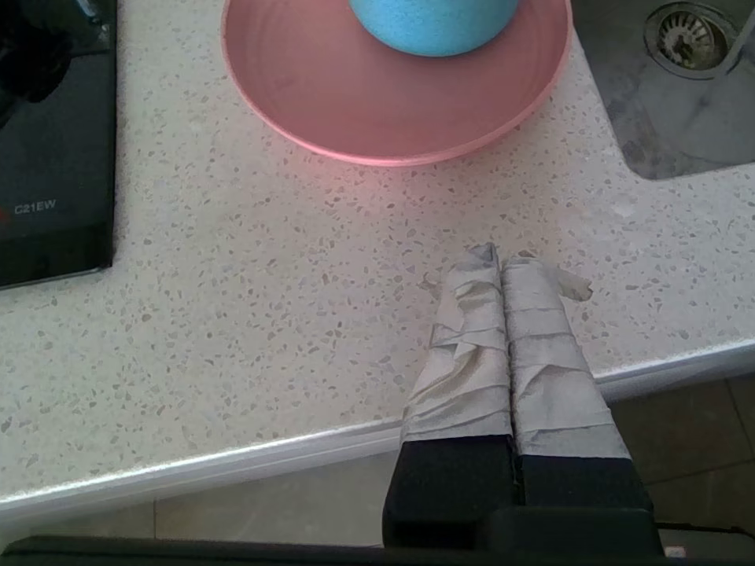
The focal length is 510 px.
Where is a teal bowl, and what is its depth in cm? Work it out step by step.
Location: (430, 28)
Edge pixels: (366, 28), (502, 28)
Size in the image = 502 - 366 = 136 px
Real size ~ 7.7 cm
Depth = focal length * real size / size in the image = 510 * 7.7 / 136 = 28.9 cm
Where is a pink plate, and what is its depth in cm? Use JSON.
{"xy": [374, 104], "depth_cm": 29.0}
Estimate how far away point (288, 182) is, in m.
0.281
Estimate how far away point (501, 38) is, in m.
0.298
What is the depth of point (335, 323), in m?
0.257
